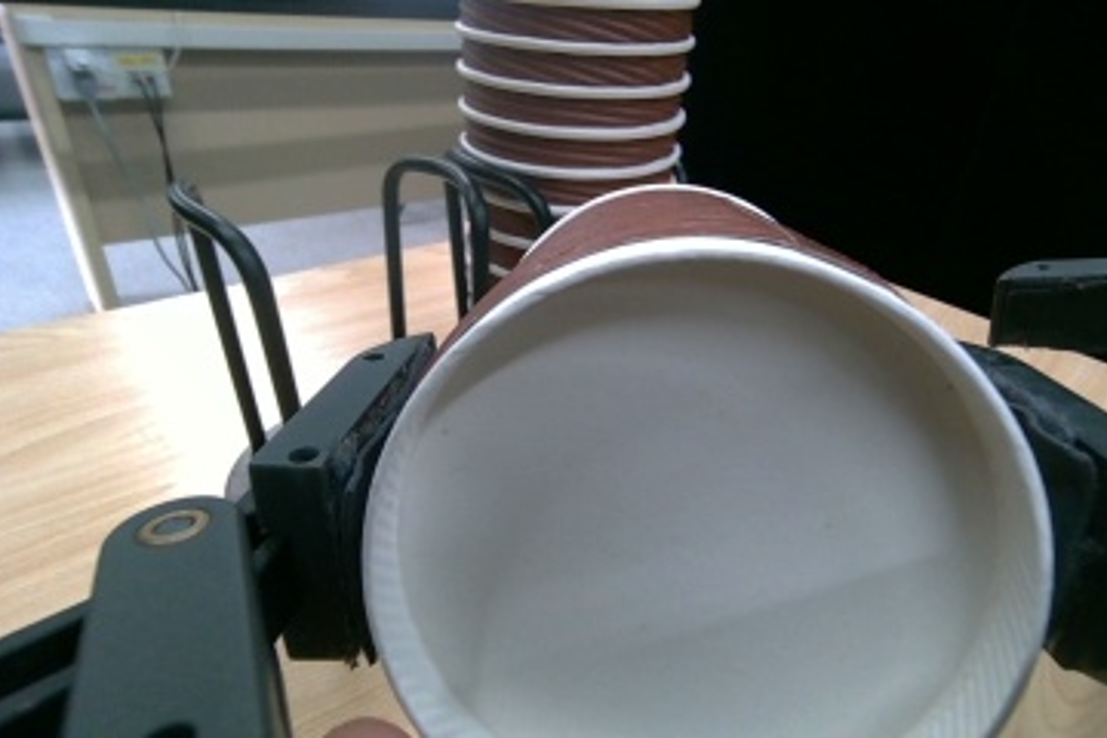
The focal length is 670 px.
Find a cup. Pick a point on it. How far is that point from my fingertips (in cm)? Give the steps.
Where the fingertips would meet: pixel (668, 381), depth: about 11.2 cm
Cup: pixel (705, 524), depth: about 7.1 cm
Ahead = object depth - fingertip depth = 7.1 - 11.2 = -4.1 cm
Right of the fingertips: about 0.0 cm
Down from the fingertips: about 1.5 cm
Distance = sqrt(ahead^2 + right^2 + down^2) = sqrt((-4.1)^2 + 0.0^2 + 1.5^2) = 4.4 cm
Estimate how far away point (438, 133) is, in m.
1.635
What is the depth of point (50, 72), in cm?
110.9
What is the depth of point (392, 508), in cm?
7.2
